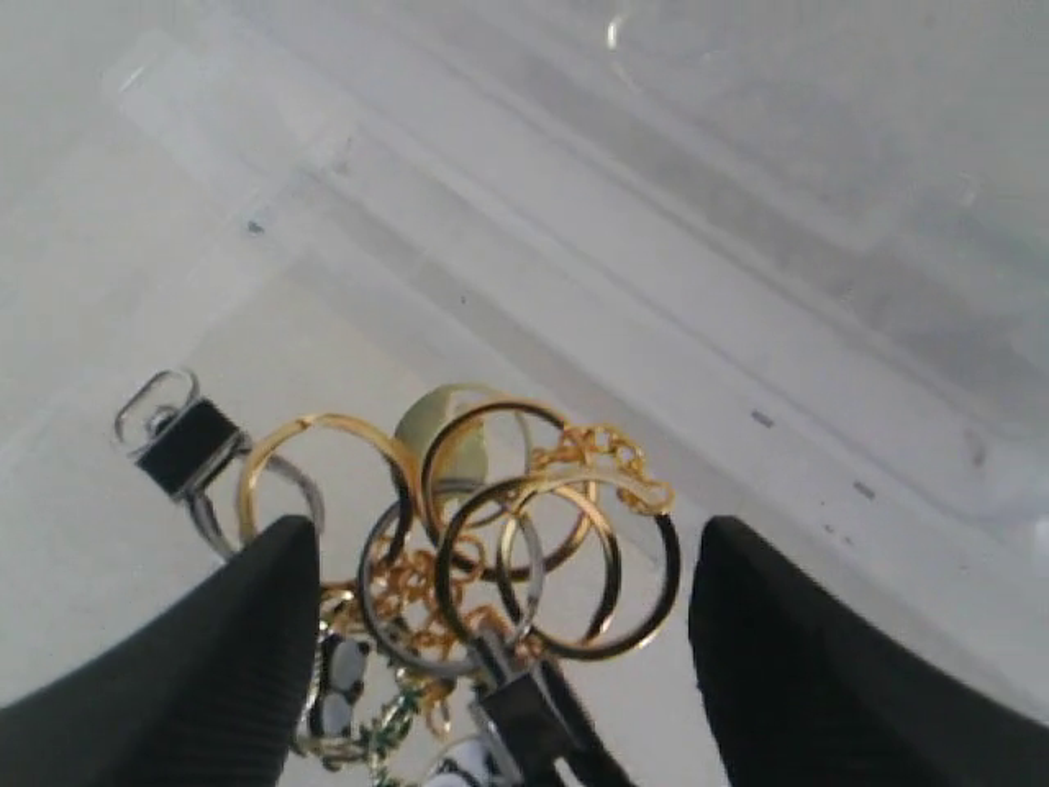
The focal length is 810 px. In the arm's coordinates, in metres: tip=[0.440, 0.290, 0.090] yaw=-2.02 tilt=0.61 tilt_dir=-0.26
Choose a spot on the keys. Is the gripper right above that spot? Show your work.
Keys: at (494, 550)
Where the gripper would land: (539, 571)
Offset right in the image: about -0.011 m
Offset up in the image: about 0.004 m
Image right, in the arm's axes = (cos(yaw), sin(yaw)) = (cos(-2.02), sin(-2.02)) = (-0.434, -0.901)
Image up, in the arm's axes = (-sin(yaw), cos(yaw)) = (0.901, -0.434)
Move = offset right * image right + offset up * image up = -0.011 * (-0.434, -0.901) + 0.004 * (0.901, -0.434) = (0.008, 0.008) m
New position = tip + move = (0.440, 0.290) + (0.008, 0.008) = (0.448, 0.298) m
Length of the move = sqrt(0.008^2 + 0.008^2) = 0.011 m
Lined up (within 0.02 m)? 0.011 < 0.02, so yes
